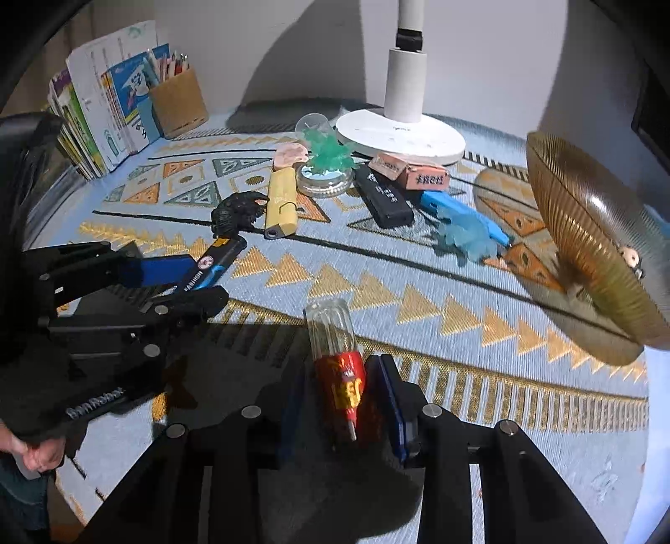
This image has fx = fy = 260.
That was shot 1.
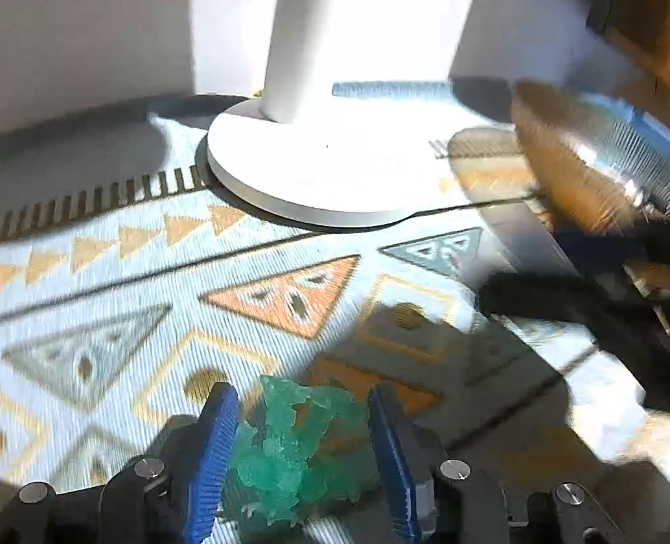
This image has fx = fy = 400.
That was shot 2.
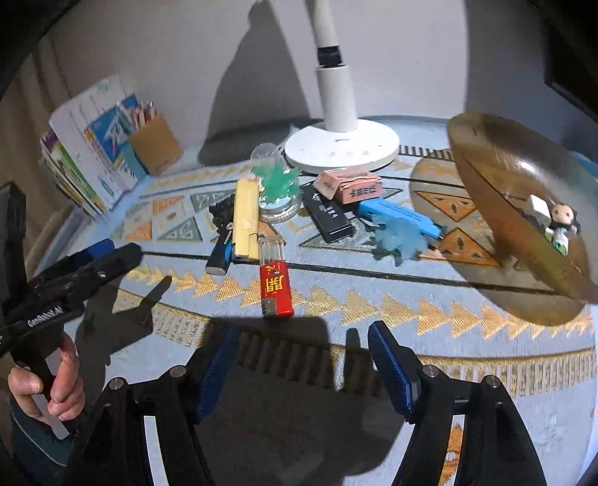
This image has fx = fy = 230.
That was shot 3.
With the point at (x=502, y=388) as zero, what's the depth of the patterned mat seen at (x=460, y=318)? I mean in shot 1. 1.0 inches.
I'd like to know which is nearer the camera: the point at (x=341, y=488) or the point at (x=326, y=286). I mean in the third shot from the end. The point at (x=341, y=488).
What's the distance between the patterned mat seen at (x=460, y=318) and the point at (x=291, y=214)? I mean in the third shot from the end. 5.2 inches.
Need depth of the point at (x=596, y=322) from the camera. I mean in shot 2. 3.3 inches.
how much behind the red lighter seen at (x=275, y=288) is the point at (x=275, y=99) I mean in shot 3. 6.4 inches.
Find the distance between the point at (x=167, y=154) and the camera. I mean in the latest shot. 15.6 inches.
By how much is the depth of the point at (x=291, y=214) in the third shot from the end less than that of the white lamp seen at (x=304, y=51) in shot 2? 2.2 inches.
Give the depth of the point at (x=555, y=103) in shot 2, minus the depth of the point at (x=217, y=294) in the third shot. 6.4 inches.
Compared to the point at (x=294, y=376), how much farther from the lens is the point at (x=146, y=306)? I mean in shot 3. 2.4 inches.
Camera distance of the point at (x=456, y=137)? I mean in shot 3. 5.6 inches.
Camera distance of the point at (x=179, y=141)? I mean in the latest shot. 17.2 inches.
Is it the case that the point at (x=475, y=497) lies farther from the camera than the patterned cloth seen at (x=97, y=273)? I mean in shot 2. No.
